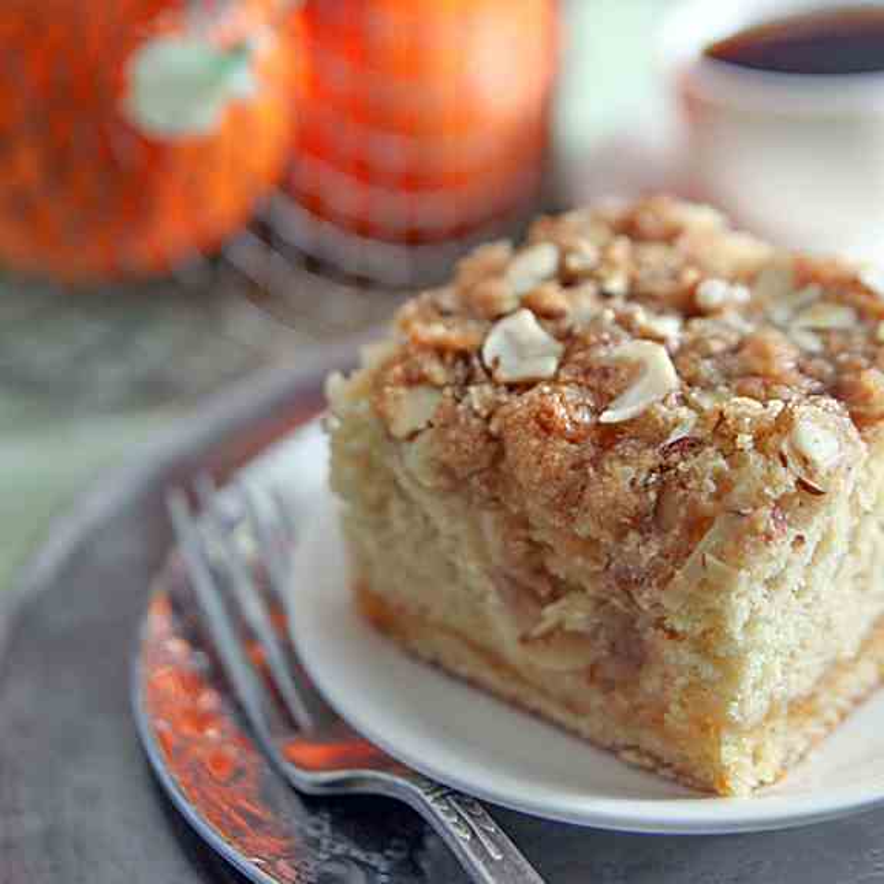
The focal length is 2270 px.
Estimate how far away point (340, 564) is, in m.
0.31
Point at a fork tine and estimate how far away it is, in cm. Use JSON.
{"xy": [252, 606], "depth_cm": 30.7}
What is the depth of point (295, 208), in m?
0.41
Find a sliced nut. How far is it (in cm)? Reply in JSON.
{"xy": [646, 382], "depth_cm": 26.7}
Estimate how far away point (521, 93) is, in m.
0.39
